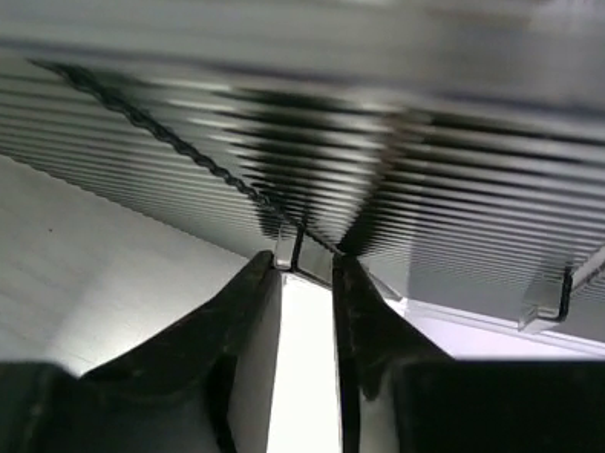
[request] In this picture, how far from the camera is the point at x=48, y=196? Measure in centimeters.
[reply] I'd estimate 12.8 centimeters.
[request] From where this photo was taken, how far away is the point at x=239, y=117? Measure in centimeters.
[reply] Roughly 6.5 centimeters.
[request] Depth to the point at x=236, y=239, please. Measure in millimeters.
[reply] The depth is 175 millimeters.
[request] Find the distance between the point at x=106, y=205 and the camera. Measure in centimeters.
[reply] 14.5 centimeters from the camera.
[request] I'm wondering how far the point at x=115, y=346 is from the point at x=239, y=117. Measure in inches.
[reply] That's roughly 4.5 inches.
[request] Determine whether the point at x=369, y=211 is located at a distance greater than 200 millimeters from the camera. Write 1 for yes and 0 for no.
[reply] 0
